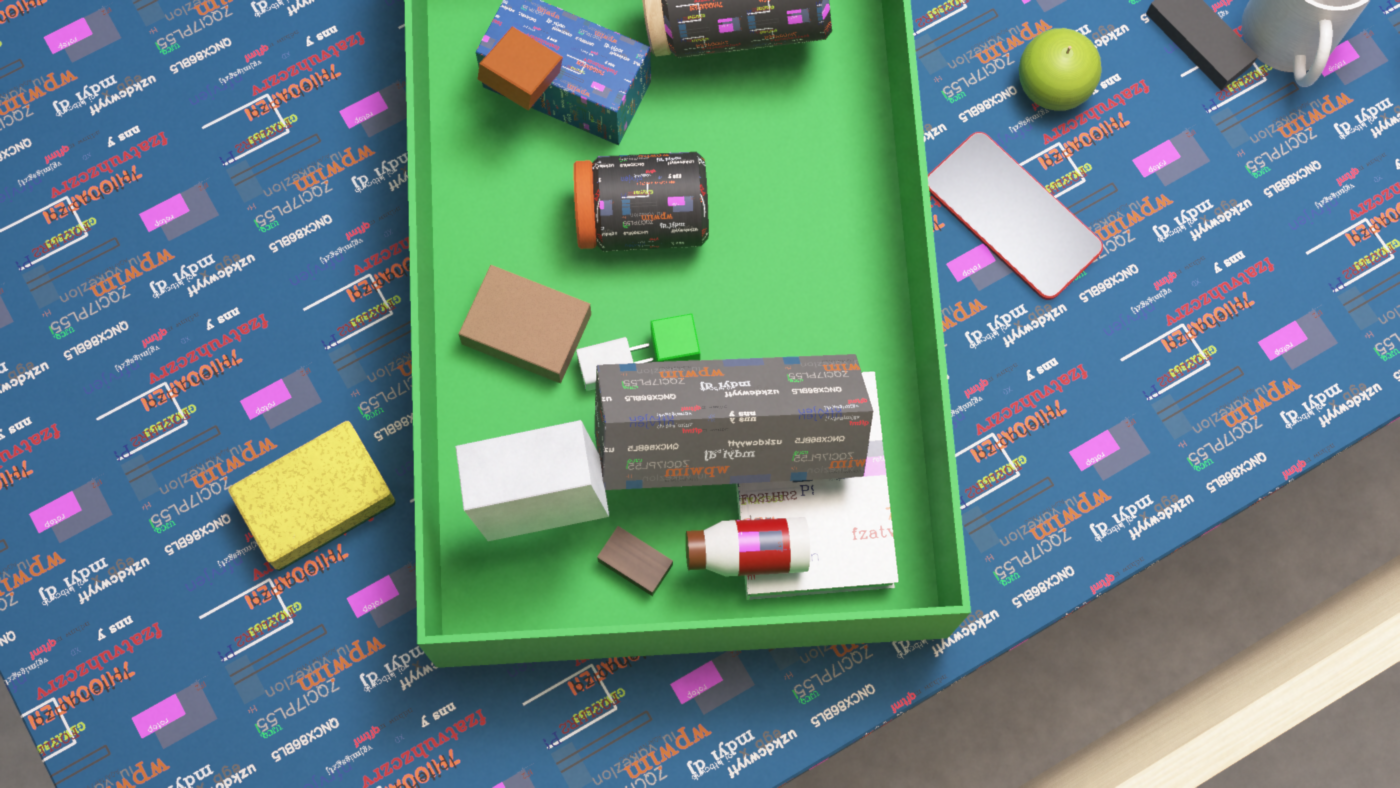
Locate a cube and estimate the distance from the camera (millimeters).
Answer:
[675,339], 1553 millimeters

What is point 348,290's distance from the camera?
1.599m

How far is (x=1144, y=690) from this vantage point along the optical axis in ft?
7.402

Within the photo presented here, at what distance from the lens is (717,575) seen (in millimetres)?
1535

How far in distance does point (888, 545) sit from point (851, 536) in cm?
3.0

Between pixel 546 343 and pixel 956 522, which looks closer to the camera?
pixel 956 522

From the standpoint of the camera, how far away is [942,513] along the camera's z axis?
1487 mm

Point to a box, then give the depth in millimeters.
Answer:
[731, 421], 1438 millimeters

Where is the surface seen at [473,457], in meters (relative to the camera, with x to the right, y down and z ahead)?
(-0.163, 0.046, 1.403)

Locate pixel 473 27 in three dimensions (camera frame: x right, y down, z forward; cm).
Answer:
(-19.3, -31.3, 166.3)

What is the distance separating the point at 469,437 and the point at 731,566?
247mm

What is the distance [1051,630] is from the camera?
7.460 ft

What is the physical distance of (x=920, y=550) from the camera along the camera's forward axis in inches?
60.76

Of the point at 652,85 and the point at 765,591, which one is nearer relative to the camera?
the point at 765,591

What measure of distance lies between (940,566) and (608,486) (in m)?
0.268

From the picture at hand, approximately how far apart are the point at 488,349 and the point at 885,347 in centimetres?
32.2

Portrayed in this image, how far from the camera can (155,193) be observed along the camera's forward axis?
1.620m

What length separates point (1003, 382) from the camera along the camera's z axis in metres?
1.586

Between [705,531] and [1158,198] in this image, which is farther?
[1158,198]
